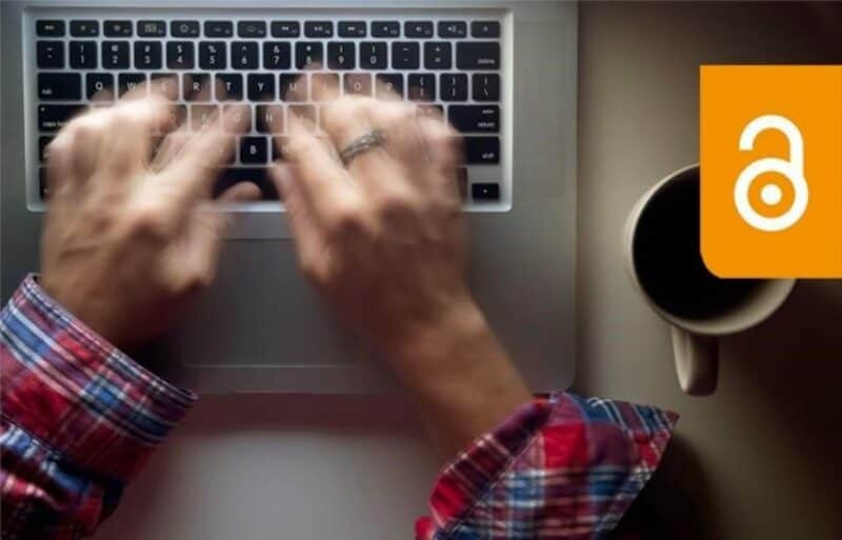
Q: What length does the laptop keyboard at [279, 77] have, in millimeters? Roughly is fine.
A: It measures roughly 276 millimeters.
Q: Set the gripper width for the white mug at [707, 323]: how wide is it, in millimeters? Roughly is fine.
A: Probably around 78 millimeters.
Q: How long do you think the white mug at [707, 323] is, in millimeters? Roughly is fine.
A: About 114 millimeters, I think.
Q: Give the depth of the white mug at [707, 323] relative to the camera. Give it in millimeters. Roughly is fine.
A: I'd say 831 millimeters.
